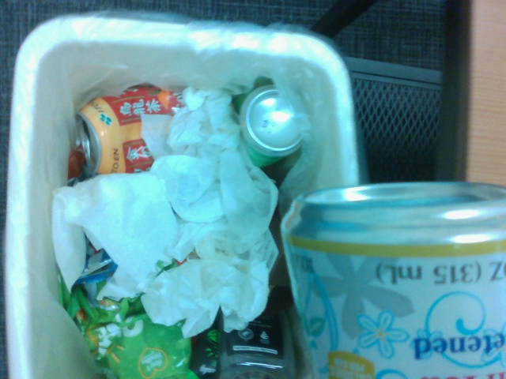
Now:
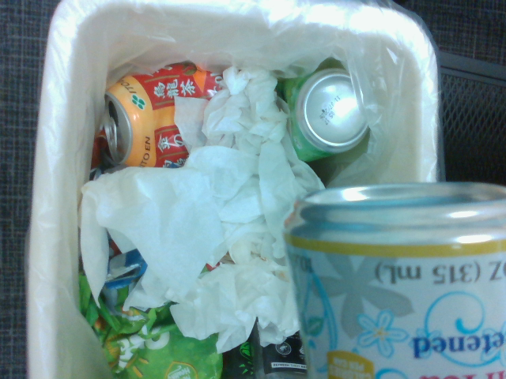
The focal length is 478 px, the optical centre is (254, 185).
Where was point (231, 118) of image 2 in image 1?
[191, 130]
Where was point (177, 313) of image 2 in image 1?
[146, 302]
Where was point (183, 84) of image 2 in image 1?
[148, 103]
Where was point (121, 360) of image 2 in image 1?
[100, 347]
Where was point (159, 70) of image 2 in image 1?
[125, 92]
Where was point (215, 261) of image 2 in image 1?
[182, 257]
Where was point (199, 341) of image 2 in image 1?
[168, 328]
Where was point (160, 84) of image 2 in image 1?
[126, 103]
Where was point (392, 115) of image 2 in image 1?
[318, 121]
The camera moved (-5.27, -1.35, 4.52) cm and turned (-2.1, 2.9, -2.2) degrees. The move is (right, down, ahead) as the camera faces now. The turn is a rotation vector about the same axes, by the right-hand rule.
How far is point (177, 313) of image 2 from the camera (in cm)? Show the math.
Same point in image 1: (146, 302)
Lens distortion: small
Corrected for the turn = (146, 302) rotated by (2.1, -2.9, 2.2) degrees = (117, 280)
Parallax in x = 117 − 177 = -60 px
Pixels from centre = 117 − 254 = -137 px
Depth = (focal length × move right − pixels from centre × move ahead) ÷ parallax = (478 × (-5.27) − (-137) × 4.52) ÷ (-60) = (-2519.06 − (-619.24)) ÷ (-60) = -1899.82 ÷ (-60) = 31.7 cm
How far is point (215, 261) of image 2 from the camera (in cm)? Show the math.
Same point in image 1: (182, 257)
Lens distortion: small
Corrected for the turn = (182, 257) rotated by (2.1, -2.9, 2.2) degrees = (155, 236)
Parallax in x = 155 − 215 = -60 px
Pixels from centre = 155 − 254 = -99 px
Depth = (focal length × move right − pixels from centre × move ahead) ÷ parallax = (478 × (-5.27) − (-99) × 4.52) ÷ (-60) = (-2519.06 − (-447.48)) ÷ (-60) = -2071.58 ÷ (-60) = 34.5 cm
